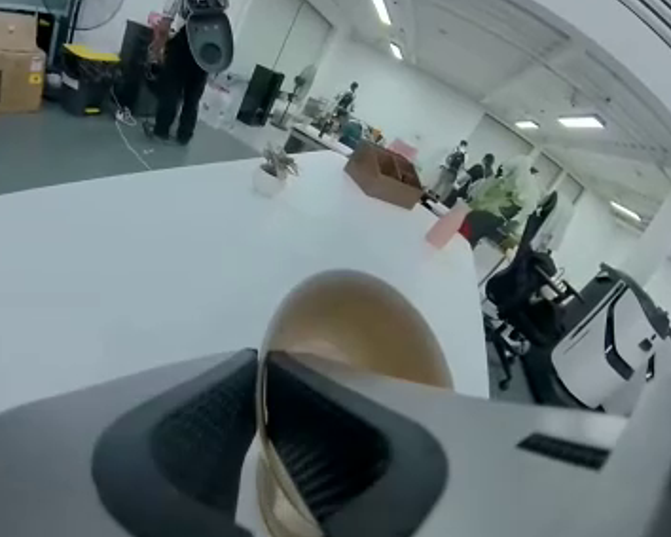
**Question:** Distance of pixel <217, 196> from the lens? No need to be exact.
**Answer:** 16 in.

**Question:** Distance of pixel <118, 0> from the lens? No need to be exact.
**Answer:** 52 in.

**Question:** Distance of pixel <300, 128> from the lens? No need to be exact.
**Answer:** 101 in.

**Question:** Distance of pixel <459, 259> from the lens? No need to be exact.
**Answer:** 32 in.

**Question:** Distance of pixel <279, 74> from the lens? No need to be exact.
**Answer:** 158 in.

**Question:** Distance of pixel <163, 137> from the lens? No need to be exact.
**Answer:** 78 in.

